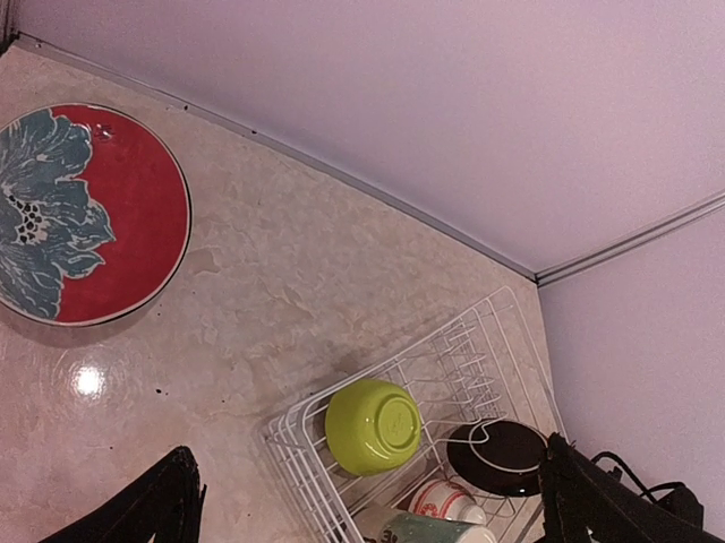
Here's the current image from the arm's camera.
Q: Moving the black plate at pixel column 500, row 466 which way, right or left, would make it less off-centre in the picture?
1) right
2) left
A: 2
Q: Is the red plate at pixel column 96, row 204 closer to the left or right edge of the photo?
1) left
2) right
A: 1
